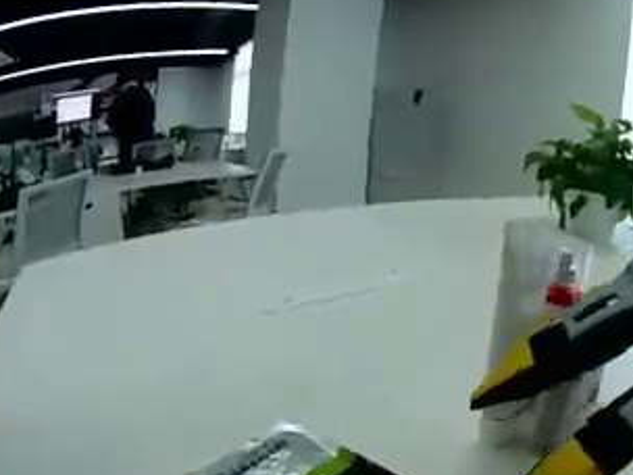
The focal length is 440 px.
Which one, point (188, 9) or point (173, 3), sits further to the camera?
point (188, 9)

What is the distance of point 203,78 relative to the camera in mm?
5704

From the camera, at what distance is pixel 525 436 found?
29.3 centimetres

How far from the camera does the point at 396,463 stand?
299mm

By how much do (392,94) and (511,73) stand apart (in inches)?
49.87

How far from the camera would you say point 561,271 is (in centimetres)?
29.6

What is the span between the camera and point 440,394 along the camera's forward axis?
0.385 meters

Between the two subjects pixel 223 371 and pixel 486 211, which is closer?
pixel 223 371

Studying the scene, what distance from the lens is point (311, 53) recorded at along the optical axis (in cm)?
290.8

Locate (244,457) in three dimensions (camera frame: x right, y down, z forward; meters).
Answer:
(-0.066, 0.166, 0.317)

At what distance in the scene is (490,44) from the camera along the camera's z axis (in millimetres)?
2922

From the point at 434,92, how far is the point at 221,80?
351.2cm

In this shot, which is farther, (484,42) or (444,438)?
(484,42)

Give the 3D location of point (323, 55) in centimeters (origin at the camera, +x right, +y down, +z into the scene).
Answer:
(-2.6, -127.7, 295.4)

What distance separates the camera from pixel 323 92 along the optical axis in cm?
301.9

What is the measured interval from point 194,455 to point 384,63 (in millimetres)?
4114

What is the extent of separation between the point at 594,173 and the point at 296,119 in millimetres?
2318
